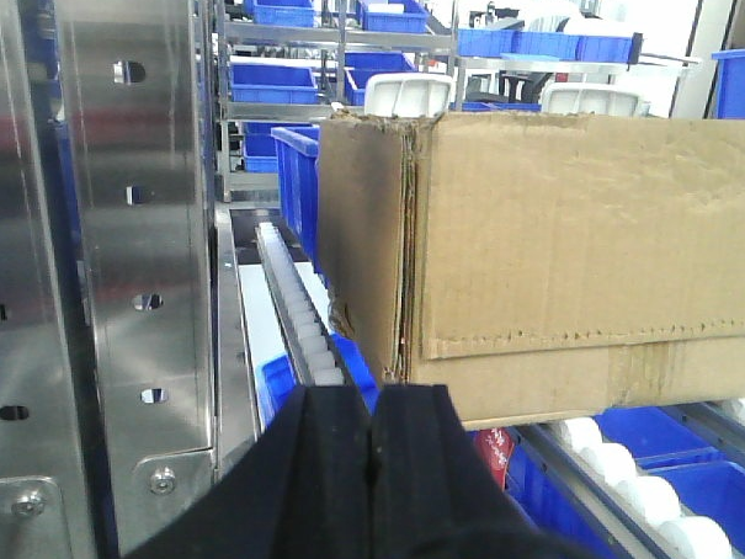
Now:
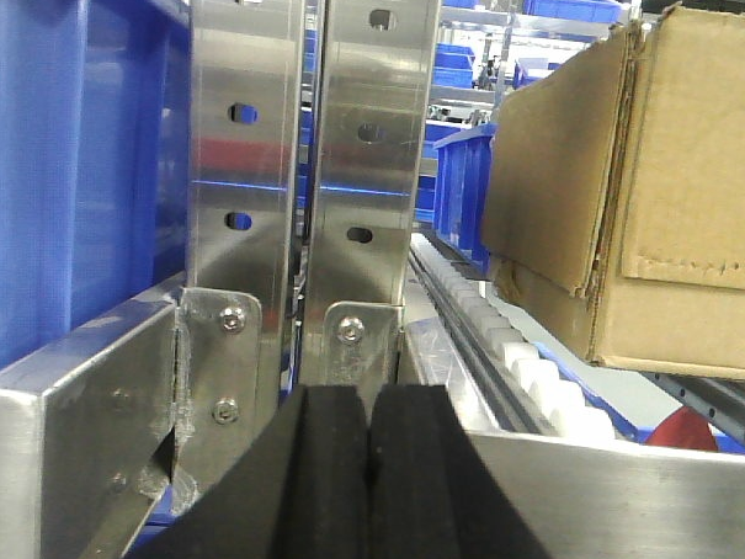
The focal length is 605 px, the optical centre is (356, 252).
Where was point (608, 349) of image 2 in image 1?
hidden
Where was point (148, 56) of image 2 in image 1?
out of view
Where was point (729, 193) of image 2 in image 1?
[508, 273]
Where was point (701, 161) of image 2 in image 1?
[481, 249]
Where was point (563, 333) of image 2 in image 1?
hidden
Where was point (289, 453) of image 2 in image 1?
on the gripper
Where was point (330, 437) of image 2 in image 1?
on the gripper
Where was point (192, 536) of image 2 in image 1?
on the gripper
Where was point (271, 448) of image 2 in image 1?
on the gripper
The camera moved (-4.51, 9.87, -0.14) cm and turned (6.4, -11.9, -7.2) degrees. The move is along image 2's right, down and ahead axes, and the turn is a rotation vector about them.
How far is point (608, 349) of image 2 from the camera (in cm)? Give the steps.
Match in image 1: hidden, so can't triangulate
Estimated depth: about 34.8 cm
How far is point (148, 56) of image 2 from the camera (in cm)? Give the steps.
Match in image 1: out of view, so can't triangulate
Estimated depth: about 29.7 cm
